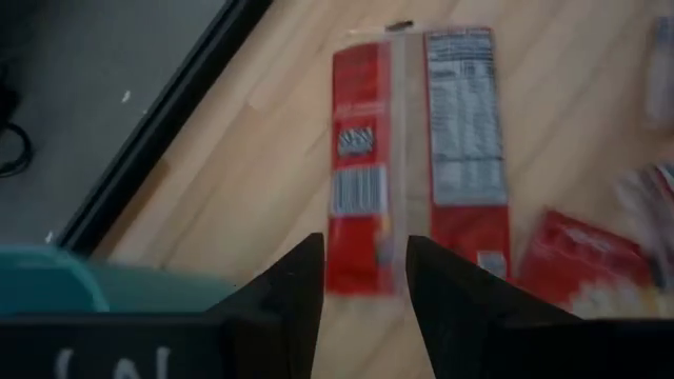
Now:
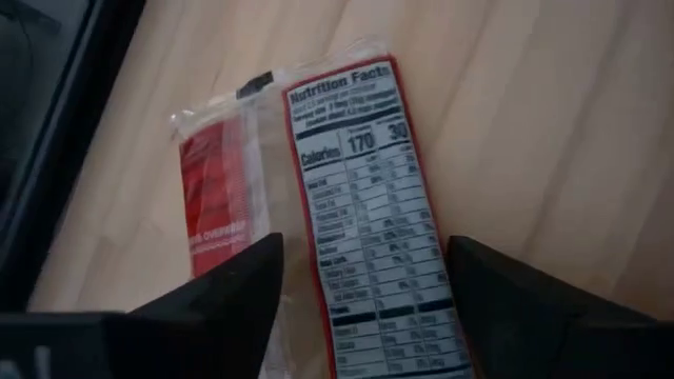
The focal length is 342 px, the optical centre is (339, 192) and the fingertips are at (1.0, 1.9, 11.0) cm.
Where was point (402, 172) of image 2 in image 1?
[488, 91]
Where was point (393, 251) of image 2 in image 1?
[475, 129]
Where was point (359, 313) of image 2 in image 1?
[451, 157]
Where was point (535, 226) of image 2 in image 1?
[546, 135]
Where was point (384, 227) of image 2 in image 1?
[473, 117]
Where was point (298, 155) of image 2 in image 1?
[428, 71]
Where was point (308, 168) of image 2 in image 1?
[433, 80]
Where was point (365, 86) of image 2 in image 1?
[476, 42]
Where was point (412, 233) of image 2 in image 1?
[488, 121]
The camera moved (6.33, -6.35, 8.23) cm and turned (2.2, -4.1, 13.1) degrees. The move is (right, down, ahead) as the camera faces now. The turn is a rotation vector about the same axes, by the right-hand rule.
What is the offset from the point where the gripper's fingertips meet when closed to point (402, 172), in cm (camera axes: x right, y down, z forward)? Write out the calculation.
Match in image 1: (488, 91)
Lens distortion: small
Corrected for the turn = (488, 91) rotated by (-2.2, 4.1, -13.1) degrees = (490, 68)
Shift in y = 68 − 172 = -104 px
Pixels from centre = 68 − 192 = -124 px
Depth = (focal length × move down − pixels from centre × move ahead) / shift = (342 × (-6.35) − (-124) × 8.23) / (-104) = (-2171.7 − (-1020.52)) / (-104) = -1151.18 / (-104) = 11.1 cm
Right of the camera = (x − centre x) × depth / focal length = (402 − 339) × 11.1 / 342 = 2.0 cm
Down from the camera = (y − centre y) × depth / focal length = (172 − 192) × 11.1 / 342 = -0.6 cm
Offset = (right, down, depth) − fingertips = (2.0, -0.6, 11.1) − (1.0, 1.9, 11.0) = (1.0, -2.5, 0.1) cm
Would closing now pinch that exact spot? no
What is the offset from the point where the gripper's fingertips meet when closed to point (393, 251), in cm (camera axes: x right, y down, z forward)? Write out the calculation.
Match in image 1: (475, 129)
Lens distortion: small
Corrected for the turn = (475, 129) rotated by (-2.2, 4.1, -13.1) degrees = (486, 108)
Shift in y = 108 − 251 = -143 px
Pixels from centre = 108 − 192 = -84 px
Depth = (focal length × move down − pixels from centre × move ahead) / shift = (342 × (-6.35) − (-84) × 8.23) / (-143) = (-2171.7 − (-691.32)) / (-143) = -1480.38 / (-143) = 10.4 cm
Right of the camera = (x − centre x) × depth / focal length = (393 − 339) × 10.4 / 342 = 1.6 cm
Down from the camera = (y − centre y) × depth / focal length = (251 − 192) × 10.4 / 342 = 1.8 cm
Offset = (right, down, depth) − fingertips = (1.6, 1.8, 10.4) − (1.0, 1.9, 11.0) = (0.6, -0.1, -0.6) cm
Would closing now pinch that exact spot? yes
